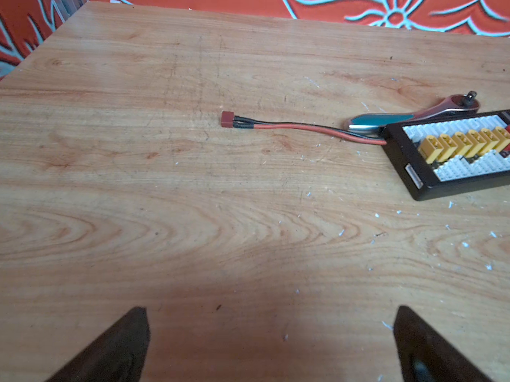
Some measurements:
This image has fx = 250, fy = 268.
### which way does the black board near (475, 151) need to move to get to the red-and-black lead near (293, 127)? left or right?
Left

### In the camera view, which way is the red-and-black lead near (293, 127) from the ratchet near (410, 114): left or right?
Left

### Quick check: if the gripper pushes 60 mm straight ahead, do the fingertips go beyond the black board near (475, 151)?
No

